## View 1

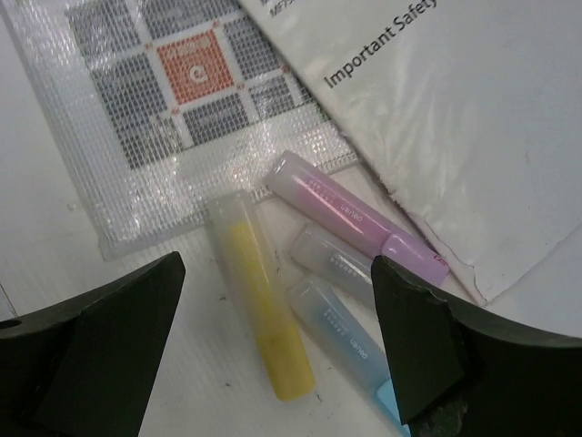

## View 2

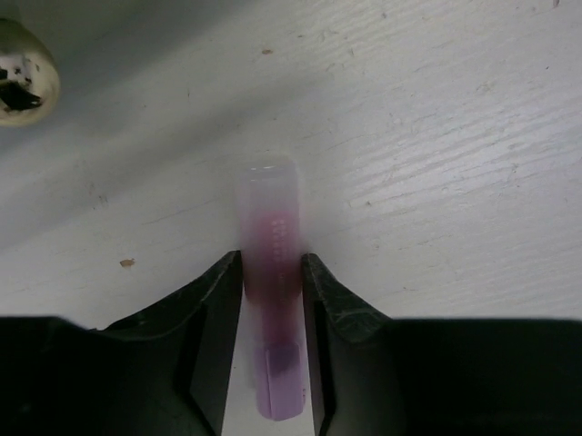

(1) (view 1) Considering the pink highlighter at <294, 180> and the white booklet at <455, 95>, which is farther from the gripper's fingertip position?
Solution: white booklet
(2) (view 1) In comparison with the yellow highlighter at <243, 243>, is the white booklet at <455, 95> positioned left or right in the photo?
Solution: right
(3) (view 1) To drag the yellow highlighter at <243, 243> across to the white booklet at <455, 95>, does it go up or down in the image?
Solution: up
